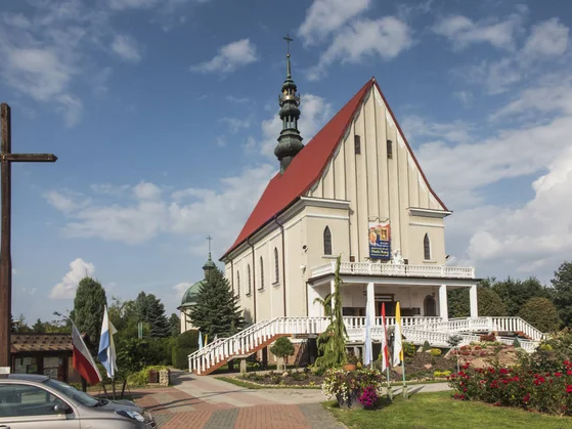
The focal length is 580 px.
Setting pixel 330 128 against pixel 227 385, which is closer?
pixel 227 385

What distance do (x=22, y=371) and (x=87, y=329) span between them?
71.2 feet

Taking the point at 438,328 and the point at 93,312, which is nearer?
the point at 438,328

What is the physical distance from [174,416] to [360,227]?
21900 mm

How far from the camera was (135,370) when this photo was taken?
2260cm

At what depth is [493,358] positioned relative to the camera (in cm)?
2181

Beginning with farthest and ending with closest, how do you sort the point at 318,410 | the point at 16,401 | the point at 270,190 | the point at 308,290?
the point at 270,190, the point at 308,290, the point at 318,410, the point at 16,401

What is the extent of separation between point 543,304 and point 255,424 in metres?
43.2

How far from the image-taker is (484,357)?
22.2 metres

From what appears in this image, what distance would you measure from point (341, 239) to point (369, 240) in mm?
2009

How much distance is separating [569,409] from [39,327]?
46.4 m

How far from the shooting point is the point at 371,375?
14529mm

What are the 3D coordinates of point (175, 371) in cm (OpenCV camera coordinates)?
(-594, 842, 3135)

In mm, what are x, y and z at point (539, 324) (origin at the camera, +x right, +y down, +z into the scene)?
(20827, 8986, 48215)

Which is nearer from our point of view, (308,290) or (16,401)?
(16,401)

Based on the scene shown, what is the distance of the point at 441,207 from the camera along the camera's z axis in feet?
124

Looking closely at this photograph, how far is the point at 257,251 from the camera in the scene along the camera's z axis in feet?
138

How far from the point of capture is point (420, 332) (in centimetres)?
2712

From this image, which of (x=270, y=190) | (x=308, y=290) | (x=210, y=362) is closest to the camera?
(x=210, y=362)

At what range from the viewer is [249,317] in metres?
44.4

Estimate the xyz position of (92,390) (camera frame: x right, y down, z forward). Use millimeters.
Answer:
(-7388, 6723, 22217)

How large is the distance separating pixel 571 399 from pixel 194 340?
26483 millimetres

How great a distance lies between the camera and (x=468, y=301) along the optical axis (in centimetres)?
5639
